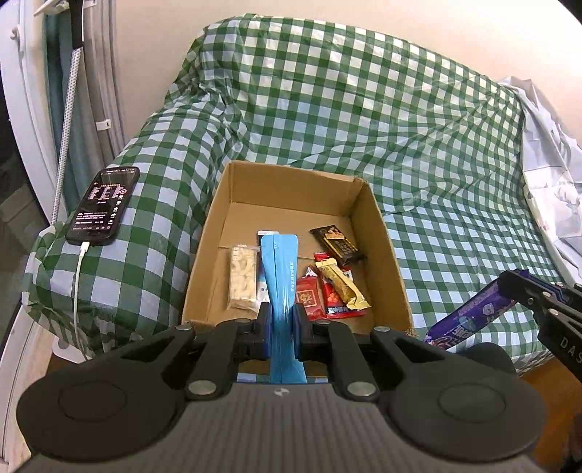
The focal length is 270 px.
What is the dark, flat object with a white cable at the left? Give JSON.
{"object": "phone"}
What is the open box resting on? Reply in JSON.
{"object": "open box", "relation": "on", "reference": "cloth"}
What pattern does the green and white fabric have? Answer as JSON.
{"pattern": "checked"}
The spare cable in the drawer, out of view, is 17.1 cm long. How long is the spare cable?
The spare cable is 17.1 cm long.
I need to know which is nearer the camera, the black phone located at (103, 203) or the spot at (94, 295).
the spot at (94, 295)
